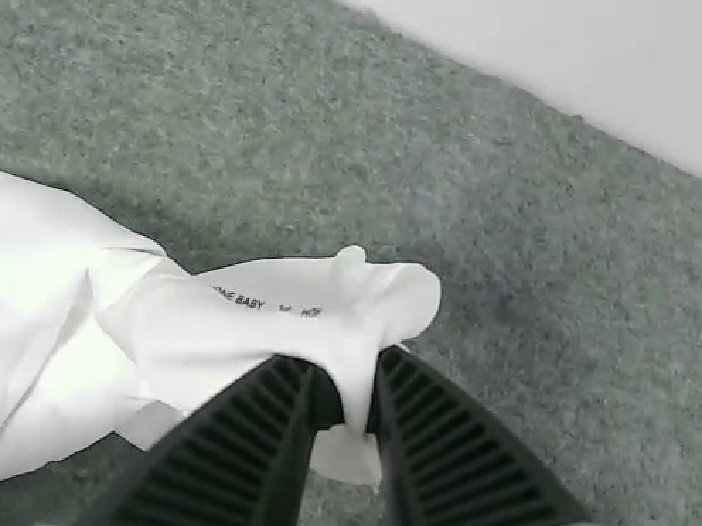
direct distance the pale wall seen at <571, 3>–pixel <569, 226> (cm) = 12.4
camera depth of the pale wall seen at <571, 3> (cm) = 32.1
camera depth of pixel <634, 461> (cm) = 34.2
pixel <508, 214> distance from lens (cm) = 36.0
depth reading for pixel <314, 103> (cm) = 34.8
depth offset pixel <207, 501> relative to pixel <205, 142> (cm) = -23.9
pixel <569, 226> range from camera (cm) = 36.8
